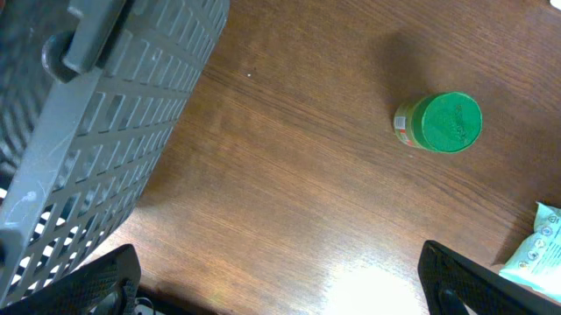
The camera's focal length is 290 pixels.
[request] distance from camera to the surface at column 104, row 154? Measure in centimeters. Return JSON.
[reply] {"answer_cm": 20.4}
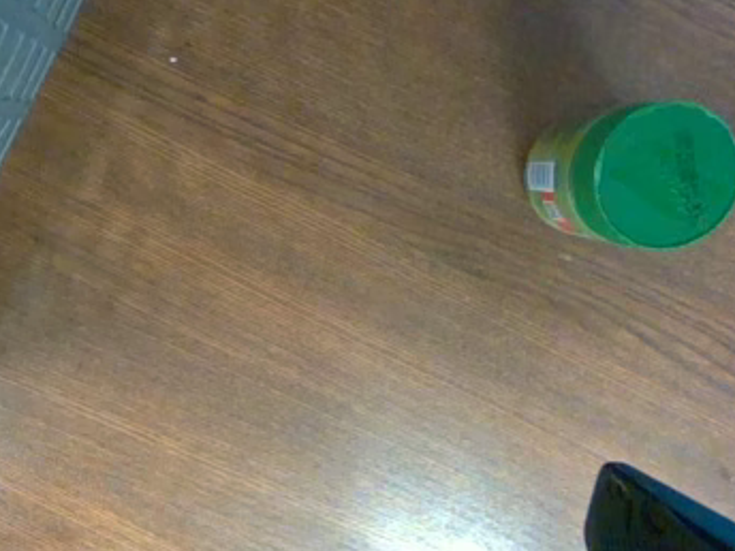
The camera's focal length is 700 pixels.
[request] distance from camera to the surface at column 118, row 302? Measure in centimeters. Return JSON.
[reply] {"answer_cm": 38.1}
